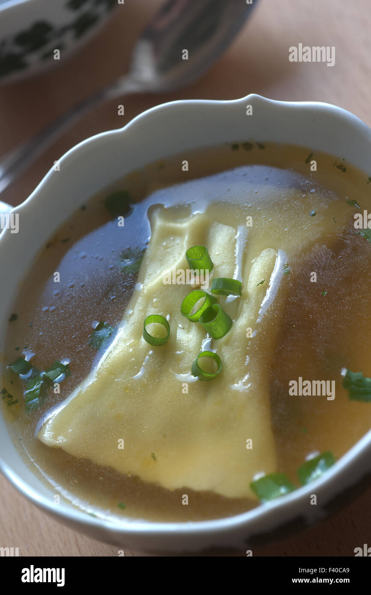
how far away is the green onion garnish at (271, 486) from the camera in this shot
(in metres) Answer in JSON.
Answer:
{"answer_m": 0.181}
